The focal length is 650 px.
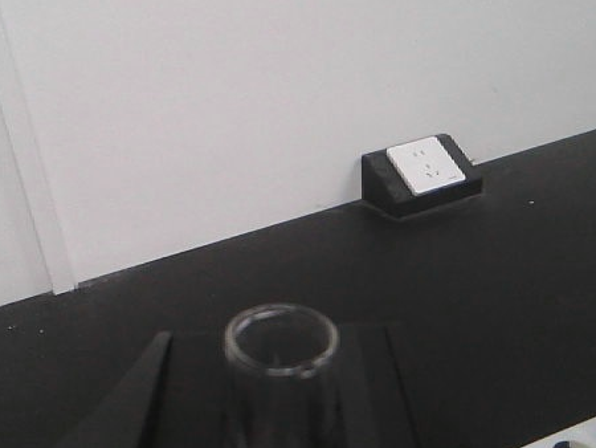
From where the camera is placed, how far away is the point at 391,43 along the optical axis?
883 millimetres

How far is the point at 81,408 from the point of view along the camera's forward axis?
0.590 m

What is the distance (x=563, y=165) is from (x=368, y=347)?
0.973m

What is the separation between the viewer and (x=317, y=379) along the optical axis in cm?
9.5

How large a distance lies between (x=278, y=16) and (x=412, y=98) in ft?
0.797

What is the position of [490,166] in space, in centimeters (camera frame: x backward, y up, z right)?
(-101.3, 8.9, 29.5)

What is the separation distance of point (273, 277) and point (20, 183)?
306mm

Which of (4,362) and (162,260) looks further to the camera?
(162,260)

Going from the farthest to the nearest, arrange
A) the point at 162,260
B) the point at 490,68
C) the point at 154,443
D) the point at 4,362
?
the point at 490,68
the point at 162,260
the point at 4,362
the point at 154,443

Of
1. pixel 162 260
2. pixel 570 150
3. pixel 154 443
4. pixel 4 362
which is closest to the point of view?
pixel 154 443

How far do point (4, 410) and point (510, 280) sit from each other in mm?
526

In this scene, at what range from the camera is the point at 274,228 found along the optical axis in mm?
886

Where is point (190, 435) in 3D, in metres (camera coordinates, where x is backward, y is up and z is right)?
(-0.089, -0.029, -0.015)

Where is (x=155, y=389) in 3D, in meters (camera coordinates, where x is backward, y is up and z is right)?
(-0.096, -0.024, -0.021)

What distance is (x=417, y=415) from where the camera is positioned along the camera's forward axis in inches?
3.60

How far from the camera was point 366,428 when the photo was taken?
0.089 m

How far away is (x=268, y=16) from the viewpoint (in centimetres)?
79.0

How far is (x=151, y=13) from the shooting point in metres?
0.726

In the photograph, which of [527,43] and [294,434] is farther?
[527,43]

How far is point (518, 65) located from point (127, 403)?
1.009 metres

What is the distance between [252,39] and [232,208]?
22.0 centimetres

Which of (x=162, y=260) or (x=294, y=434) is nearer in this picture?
(x=294, y=434)

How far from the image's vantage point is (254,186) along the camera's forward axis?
2.841 feet
